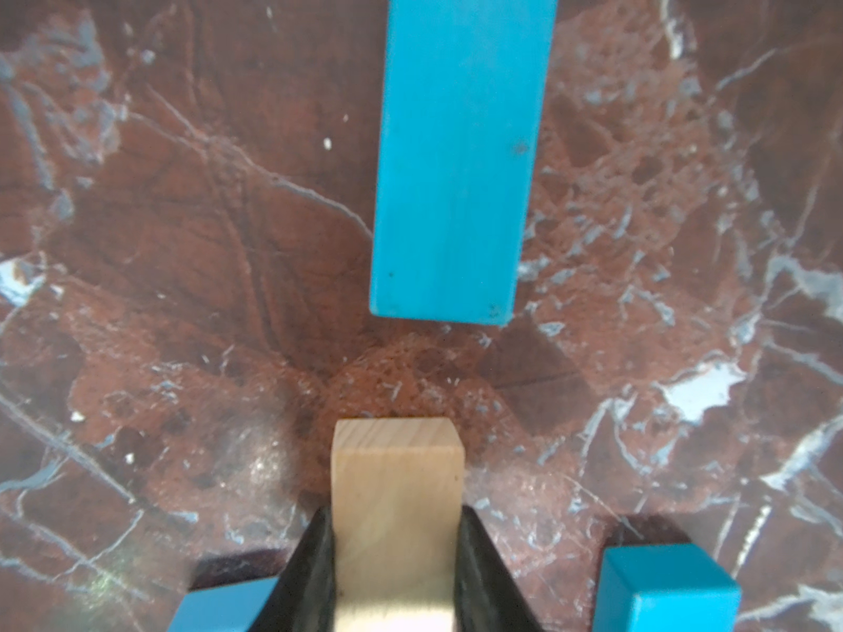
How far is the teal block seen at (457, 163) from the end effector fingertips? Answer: 8.3 centimetres
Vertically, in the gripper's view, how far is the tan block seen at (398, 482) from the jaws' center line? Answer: 2.1 centimetres up
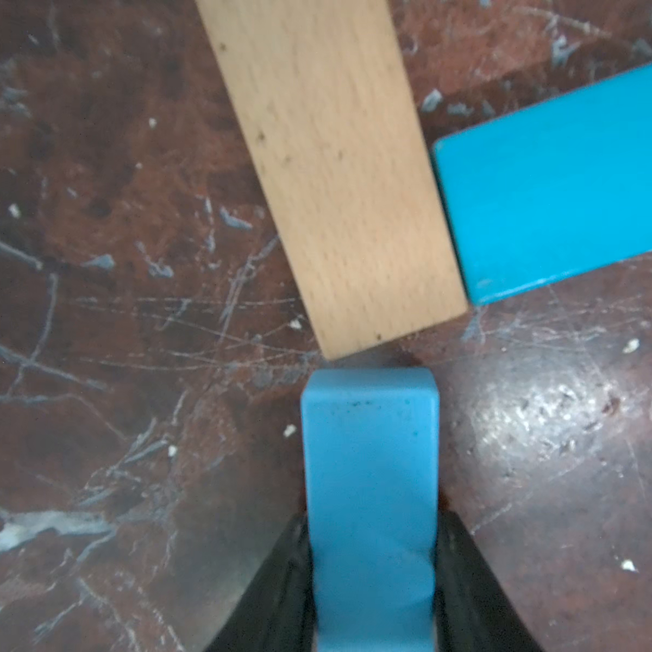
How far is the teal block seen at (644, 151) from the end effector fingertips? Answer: 9.7 centimetres
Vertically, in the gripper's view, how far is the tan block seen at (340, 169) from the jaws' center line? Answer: 8.2 centimetres up
